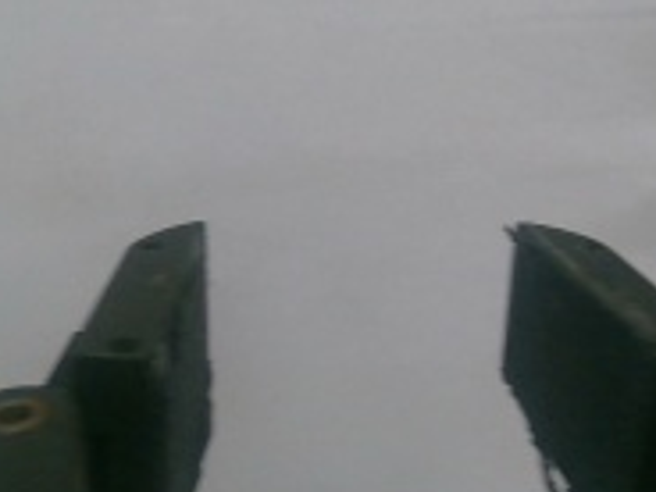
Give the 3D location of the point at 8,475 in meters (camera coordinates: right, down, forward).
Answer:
(-0.027, 0.019, 0.063)

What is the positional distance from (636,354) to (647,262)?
0.416 feet

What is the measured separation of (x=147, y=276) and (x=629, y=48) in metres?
0.206

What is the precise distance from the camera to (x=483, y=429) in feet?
0.528

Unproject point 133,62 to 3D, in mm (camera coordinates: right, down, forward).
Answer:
(-54, -51, 214)

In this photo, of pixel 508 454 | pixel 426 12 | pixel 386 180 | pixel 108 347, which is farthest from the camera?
pixel 426 12

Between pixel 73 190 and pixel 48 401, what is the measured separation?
12.0cm

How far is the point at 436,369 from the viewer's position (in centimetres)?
16.8

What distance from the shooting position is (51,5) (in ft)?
0.735

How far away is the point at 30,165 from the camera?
187 millimetres

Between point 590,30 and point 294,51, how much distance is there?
0.097 m

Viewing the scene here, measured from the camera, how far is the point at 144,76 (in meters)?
0.211

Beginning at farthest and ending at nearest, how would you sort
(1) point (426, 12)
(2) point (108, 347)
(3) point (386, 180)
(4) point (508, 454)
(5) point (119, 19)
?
(1) point (426, 12), (5) point (119, 19), (3) point (386, 180), (4) point (508, 454), (2) point (108, 347)

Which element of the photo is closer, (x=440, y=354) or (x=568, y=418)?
(x=568, y=418)

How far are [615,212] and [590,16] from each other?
0.085 m

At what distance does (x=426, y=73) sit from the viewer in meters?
0.228

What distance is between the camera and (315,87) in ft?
0.716

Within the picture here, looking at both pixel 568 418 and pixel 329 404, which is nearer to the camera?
pixel 568 418

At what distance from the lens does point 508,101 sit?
0.739 feet

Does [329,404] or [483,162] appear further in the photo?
[483,162]

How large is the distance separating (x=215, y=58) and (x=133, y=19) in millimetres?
29

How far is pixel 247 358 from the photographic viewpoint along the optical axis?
0.163 m

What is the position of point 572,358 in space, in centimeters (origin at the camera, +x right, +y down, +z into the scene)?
(2.8, 1.3, 9.1)
